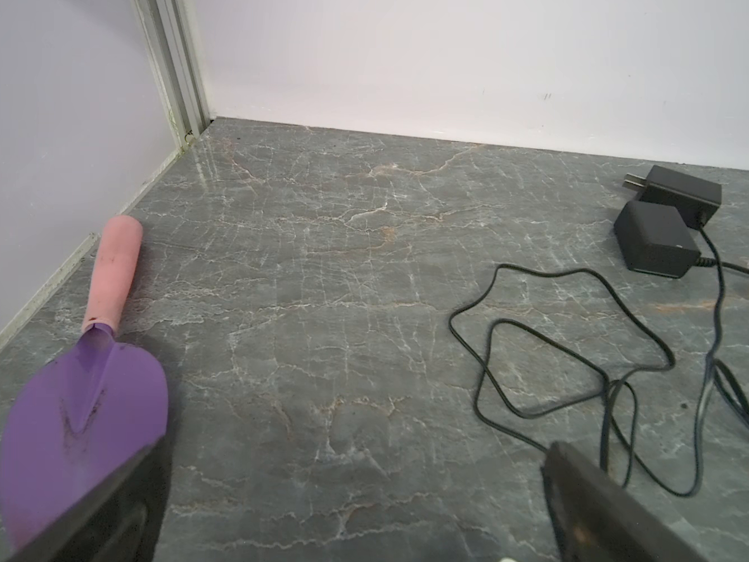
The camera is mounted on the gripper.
### Left of the end effector or right of it, where's the plug near (692,194)? Tell me briefly.
Should be right.

### Is the plug near (692,194) still farther away than 30 cm along the line the tool tip is pointing? (Y/N)
N.

